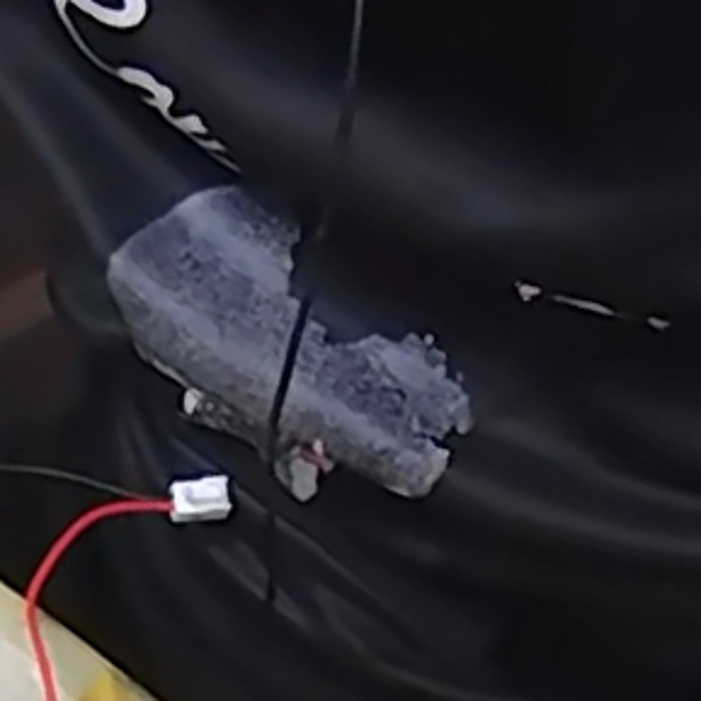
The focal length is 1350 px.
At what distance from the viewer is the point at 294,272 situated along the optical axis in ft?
0.94

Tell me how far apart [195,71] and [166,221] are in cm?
4.6

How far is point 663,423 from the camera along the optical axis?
259 mm

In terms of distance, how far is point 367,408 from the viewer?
0.28m

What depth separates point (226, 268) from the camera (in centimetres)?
29.0

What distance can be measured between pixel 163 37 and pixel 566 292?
3.56 inches

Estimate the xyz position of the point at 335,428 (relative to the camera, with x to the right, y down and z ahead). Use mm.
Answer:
(-3, 15, 274)

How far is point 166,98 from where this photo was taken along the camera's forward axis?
0.26 meters

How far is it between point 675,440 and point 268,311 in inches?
3.45

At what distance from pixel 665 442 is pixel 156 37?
0.12 metres

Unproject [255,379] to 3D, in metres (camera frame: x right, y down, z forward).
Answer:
(-0.019, 0.006, 0.278)

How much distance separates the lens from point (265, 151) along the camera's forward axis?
25.6 centimetres

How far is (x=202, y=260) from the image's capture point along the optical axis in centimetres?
28.9

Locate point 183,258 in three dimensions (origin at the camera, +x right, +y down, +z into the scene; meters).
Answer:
(-0.035, -0.020, 0.288)

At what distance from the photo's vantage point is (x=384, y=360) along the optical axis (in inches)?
11.04

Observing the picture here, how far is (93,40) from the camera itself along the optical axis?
27.3cm
